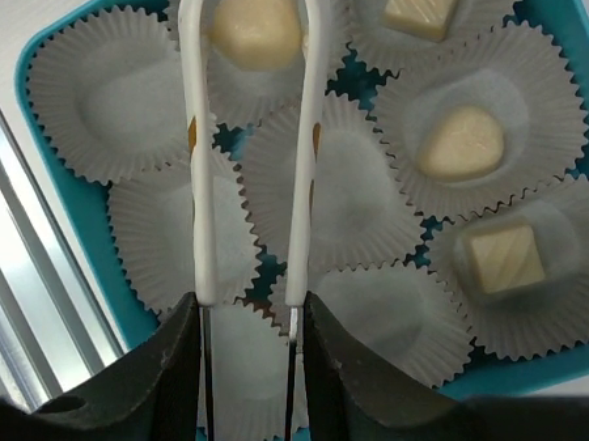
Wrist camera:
How far does the spot at pixel x=333, y=26 lie from the point of view of this shot? Roughly 7.7 inches.
How far does the spot at pixel x=402, y=136 lie from the point of view of this shot? Roughly 8.1 inches.
How far does the spot at pixel x=267, y=55 lie from the point of view of this shot? Roughly 6.2 inches.
